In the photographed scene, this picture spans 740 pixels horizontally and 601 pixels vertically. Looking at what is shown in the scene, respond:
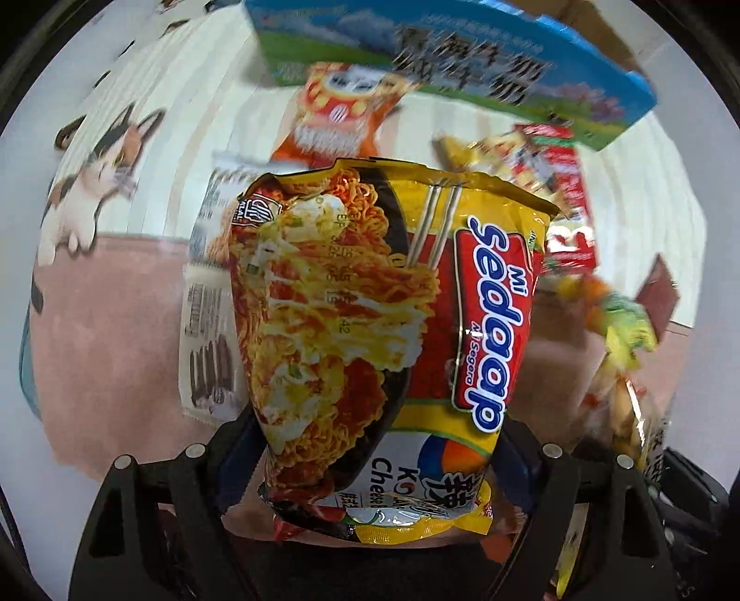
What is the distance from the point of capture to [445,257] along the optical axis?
0.08 meters

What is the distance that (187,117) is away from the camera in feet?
0.53

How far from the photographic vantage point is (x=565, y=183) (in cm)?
15.9

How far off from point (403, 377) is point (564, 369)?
0.15m

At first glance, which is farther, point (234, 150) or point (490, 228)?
point (234, 150)

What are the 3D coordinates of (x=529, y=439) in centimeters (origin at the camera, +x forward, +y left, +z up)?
(7.2, -4.9, -3.8)

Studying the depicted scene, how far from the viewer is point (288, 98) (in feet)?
0.57

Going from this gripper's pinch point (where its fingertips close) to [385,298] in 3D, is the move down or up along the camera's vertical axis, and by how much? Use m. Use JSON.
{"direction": "up", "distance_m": 0.040}

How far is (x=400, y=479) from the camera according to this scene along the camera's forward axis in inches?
3.09

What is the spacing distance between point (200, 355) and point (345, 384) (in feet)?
0.40

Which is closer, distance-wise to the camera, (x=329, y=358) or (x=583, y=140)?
(x=329, y=358)

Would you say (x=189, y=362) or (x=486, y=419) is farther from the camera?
(x=189, y=362)

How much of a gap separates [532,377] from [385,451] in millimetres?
128

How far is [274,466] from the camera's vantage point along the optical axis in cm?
7.9

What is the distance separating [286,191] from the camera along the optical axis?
0.09m

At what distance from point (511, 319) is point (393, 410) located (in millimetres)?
43

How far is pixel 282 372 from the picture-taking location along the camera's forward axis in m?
0.08

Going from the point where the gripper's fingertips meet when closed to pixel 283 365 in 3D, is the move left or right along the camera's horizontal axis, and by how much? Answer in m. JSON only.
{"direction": "left", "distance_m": 0.025}

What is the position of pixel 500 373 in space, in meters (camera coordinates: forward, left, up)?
(0.076, -0.038, -0.017)

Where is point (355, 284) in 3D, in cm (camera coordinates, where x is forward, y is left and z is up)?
(7.7, 0.4, 0.9)

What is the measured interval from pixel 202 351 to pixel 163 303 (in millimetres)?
69

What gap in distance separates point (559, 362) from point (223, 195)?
259 mm

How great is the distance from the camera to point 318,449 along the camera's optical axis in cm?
7.7

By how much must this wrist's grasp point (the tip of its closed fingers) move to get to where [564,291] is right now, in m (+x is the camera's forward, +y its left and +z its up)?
(0.027, -0.130, 0.051)

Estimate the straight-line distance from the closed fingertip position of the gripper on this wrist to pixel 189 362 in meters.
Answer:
0.12
